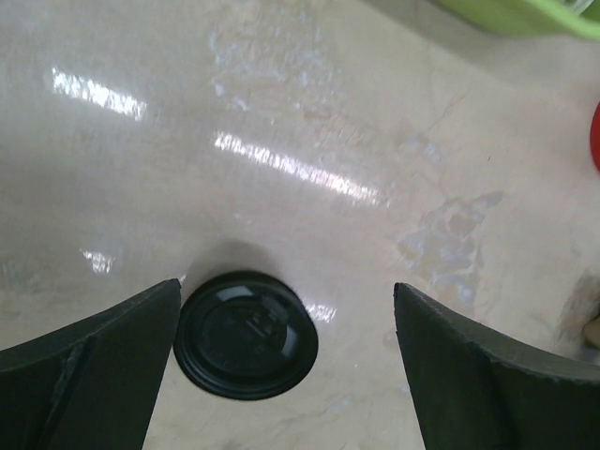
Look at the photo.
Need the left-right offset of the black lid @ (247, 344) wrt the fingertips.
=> 3.3 centimeters to the left
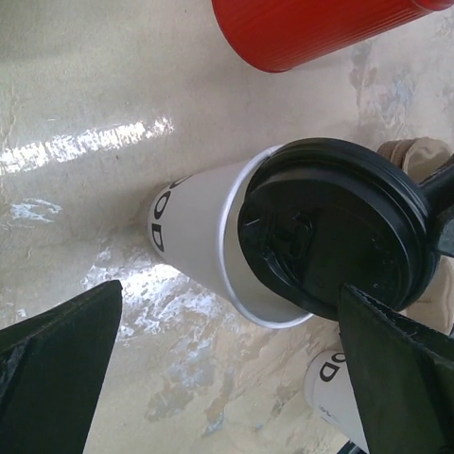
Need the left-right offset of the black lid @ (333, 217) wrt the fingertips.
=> 4.1 centimeters to the right
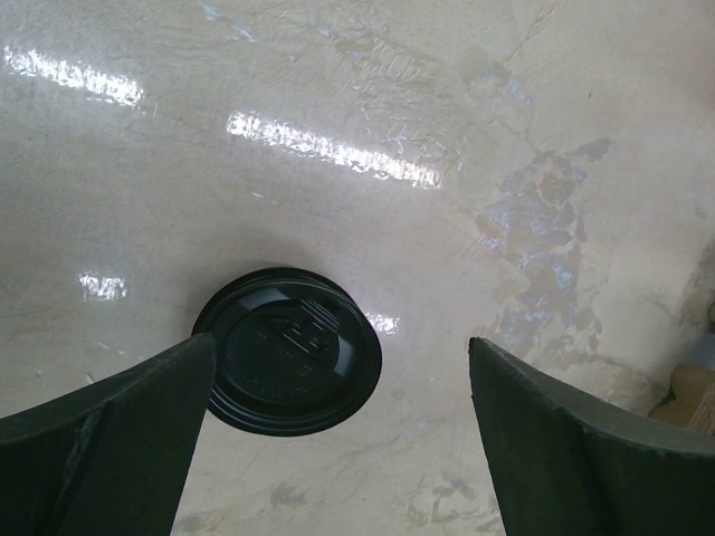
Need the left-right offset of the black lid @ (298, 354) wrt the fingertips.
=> 2.6 centimeters to the left
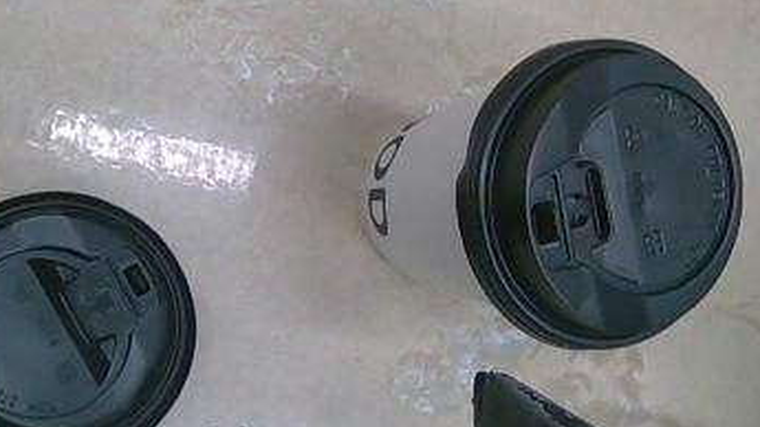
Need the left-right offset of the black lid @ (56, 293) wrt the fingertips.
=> 6.4 centimeters to the left
